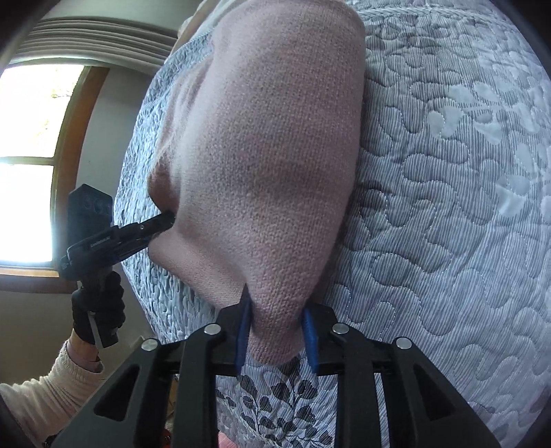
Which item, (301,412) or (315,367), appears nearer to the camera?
(315,367)

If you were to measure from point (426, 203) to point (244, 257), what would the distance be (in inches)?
3.93

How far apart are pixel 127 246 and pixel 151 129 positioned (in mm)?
373

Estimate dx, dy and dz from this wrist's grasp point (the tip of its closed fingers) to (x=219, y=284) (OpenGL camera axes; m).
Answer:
(-0.039, 0.003, -0.005)

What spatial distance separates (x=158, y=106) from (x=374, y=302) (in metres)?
0.528

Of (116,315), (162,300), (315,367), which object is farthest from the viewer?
(162,300)

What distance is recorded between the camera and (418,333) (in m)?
0.082

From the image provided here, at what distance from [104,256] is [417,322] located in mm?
247

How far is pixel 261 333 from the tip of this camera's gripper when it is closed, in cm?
3.1

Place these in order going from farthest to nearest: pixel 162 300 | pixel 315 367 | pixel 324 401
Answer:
pixel 162 300
pixel 324 401
pixel 315 367

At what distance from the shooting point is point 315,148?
8.7cm

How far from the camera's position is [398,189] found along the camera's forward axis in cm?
9.9

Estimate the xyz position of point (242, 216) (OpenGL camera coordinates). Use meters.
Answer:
(-0.016, 0.009, -0.103)

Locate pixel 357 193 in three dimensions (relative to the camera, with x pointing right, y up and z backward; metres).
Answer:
(0.047, 0.024, -0.114)

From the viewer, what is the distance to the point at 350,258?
4.46 inches

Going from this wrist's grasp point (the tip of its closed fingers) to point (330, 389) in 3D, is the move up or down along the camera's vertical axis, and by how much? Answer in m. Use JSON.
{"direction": "down", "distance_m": 0.067}

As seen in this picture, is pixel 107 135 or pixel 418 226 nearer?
pixel 418 226

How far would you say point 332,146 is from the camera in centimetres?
9.0

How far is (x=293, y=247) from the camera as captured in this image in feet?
0.312

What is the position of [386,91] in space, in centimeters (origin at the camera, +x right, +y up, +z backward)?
(7.3, 9.5, -10.1)

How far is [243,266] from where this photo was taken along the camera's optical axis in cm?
11.0

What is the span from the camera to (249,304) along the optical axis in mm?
103

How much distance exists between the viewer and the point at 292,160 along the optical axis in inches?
3.44

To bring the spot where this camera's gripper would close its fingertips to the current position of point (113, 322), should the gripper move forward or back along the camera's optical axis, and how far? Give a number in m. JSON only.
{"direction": "forward", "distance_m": 0.064}

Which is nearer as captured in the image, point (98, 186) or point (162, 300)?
point (162, 300)

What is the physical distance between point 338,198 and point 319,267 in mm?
35

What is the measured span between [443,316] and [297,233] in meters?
0.087
